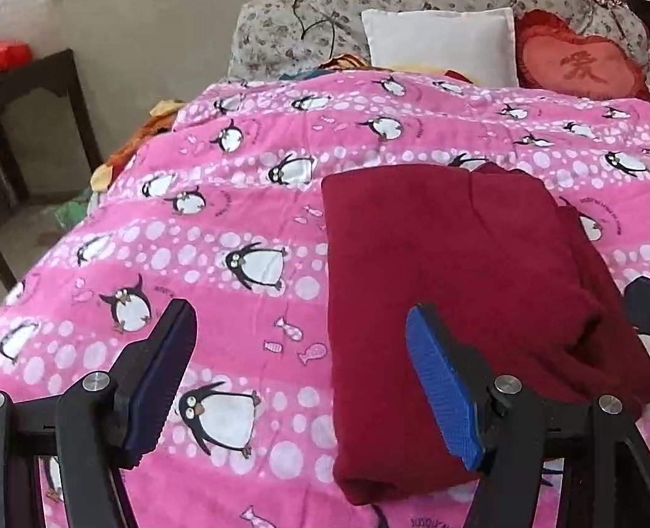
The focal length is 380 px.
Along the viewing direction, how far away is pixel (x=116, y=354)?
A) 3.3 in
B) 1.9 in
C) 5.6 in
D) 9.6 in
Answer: D)
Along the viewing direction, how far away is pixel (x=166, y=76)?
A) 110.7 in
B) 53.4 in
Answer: B)
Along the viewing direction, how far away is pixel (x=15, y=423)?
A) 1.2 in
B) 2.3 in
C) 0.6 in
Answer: B)
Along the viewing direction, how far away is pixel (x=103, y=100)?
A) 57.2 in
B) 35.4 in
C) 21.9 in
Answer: A)
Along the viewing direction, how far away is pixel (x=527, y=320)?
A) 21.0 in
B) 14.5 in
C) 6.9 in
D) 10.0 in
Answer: C)
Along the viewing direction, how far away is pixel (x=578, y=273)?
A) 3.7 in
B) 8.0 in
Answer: B)
